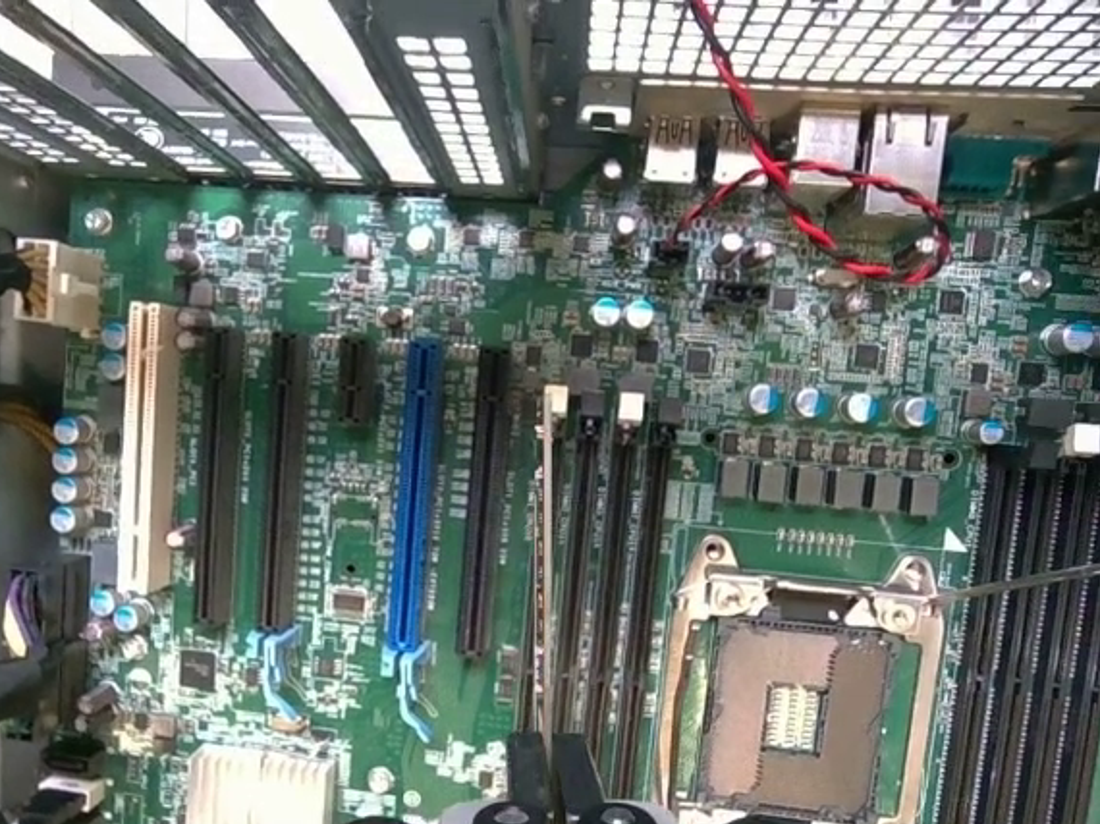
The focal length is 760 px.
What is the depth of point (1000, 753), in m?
0.22
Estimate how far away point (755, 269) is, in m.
0.21
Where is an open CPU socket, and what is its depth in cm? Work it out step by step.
Location: (797, 705)
Edge pixels: (666, 685), (934, 714)
Size in the image = √((934 - 666)² + (714 - 685)²) = 270 px
Real size ≈ 7.8 cm
Depth = focal length · real size / size in the image = 760 · 7.8 / 270 = 22.0 cm
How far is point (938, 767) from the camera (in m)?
0.22
